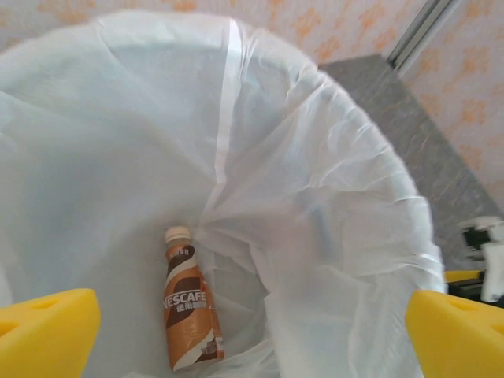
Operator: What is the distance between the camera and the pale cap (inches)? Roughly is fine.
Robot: 15
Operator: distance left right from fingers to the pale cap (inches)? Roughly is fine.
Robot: left 4
